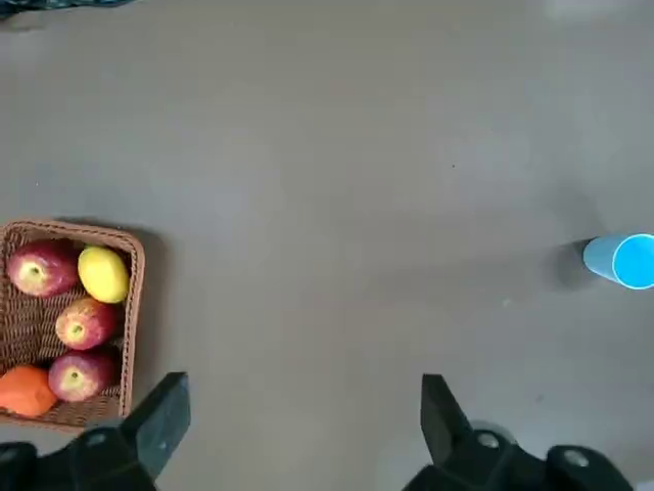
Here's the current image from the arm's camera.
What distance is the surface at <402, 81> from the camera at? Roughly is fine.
The camera sees the surface at <402, 81> at a depth of 58cm.
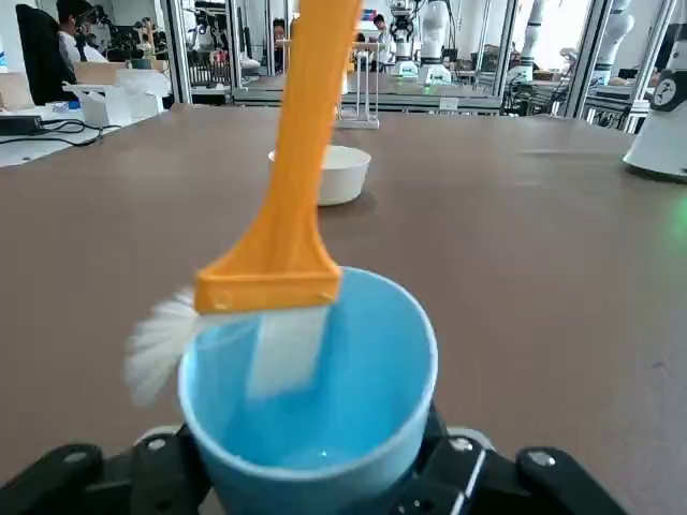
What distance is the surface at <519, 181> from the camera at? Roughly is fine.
The camera sees the surface at <519, 181> at a depth of 58cm.
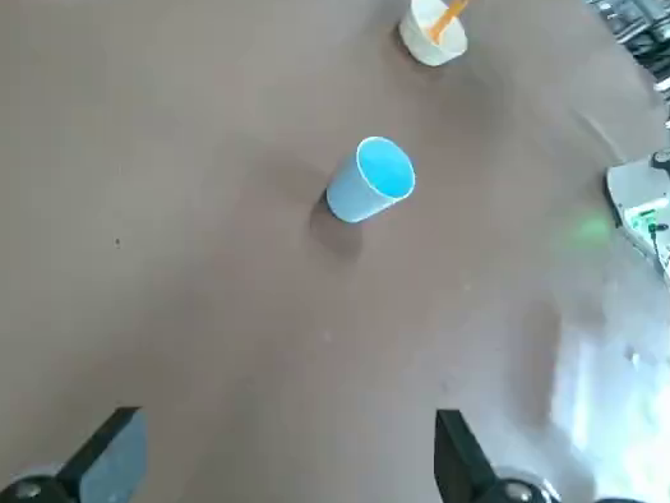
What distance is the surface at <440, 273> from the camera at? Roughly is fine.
The camera sees the surface at <440, 273> at a depth of 65cm.
